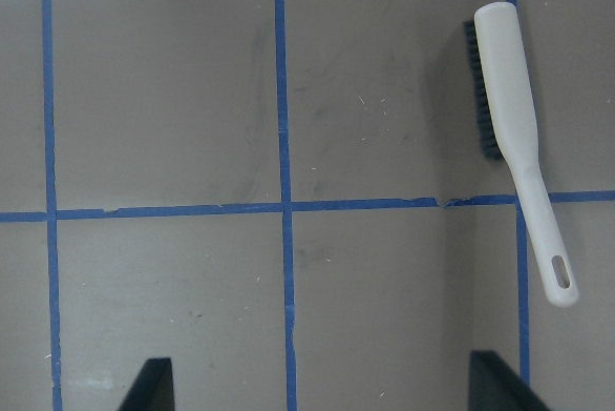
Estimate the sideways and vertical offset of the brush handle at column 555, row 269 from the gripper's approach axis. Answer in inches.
It's 8.6 inches to the right and 1.4 inches down.
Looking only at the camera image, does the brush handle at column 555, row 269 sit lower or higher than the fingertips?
The brush handle at column 555, row 269 is higher in the camera image.
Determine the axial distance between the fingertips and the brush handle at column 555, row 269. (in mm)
251 millimeters along the approach axis.
